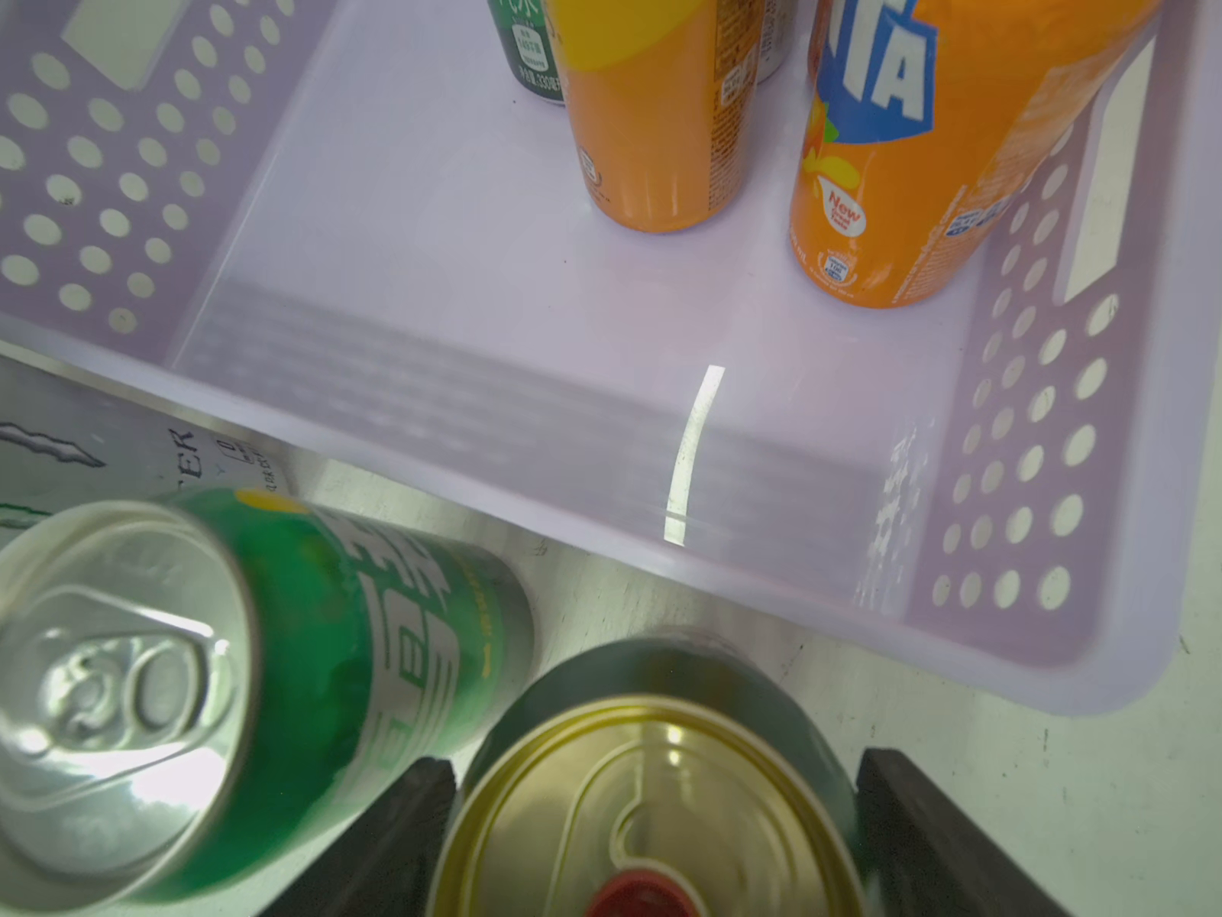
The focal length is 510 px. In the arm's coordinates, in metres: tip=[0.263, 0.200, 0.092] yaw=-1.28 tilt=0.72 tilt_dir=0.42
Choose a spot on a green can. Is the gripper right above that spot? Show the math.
Green can: pixel (186, 683)
Where the gripper would land: (628, 772)
Offset right in the picture ≈ -0.061 m
Offset up in the picture ≈ 0.016 m
Picture right, in the arm's axes = (cos(yaw), sin(yaw)) = (cos(-1.28), sin(-1.28)) = (0.287, -0.958)
Picture up, in the arm's axes = (-sin(yaw), cos(yaw)) = (0.958, 0.287)
Move = offset right * picture right + offset up * picture up = -0.061 * (0.287, -0.958) + 0.016 * (0.958, 0.287) = (-0.002, 0.063) m
New position = tip + move = (0.263, 0.200) + (-0.002, 0.063) = (0.261, 0.263) m
Length of the move = sqrt((-0.002)^2 + 0.063^2) = 0.063 m
Lined up (within 0.02 m)? 0.063 >= 0.02, so no
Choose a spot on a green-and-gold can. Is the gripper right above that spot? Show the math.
Green-and-gold can: pixel (644, 793)
Where the gripper would land: (628, 772)
Offset right in the picture ≈ 0.005 m
Offset up in the picture ≈ 0.006 m, after correcting for the viewing angle (in raw pixels, the point is below the landing spot)
Picture right, in the arm's axes = (cos(yaw), sin(yaw)) = (cos(-1.28), sin(-1.28)) = (0.287, -0.958)
Picture up, in the arm's axes = (-sin(yaw), cos(yaw)) = (0.958, 0.287)
Move = offset right * picture right + offset up * picture up = 0.005 * (0.287, -0.958) + 0.006 * (0.958, 0.287) = (0.007, -0.003) m
New position = tip + move = (0.263, 0.200) + (0.007, -0.003) = (0.270, 0.197) m
Length of the move = sqrt(0.007^2 + (-0.003)^2) = 0.008 m
Lined up (within 0.02 m)? 0.008 < 0.02, so yes
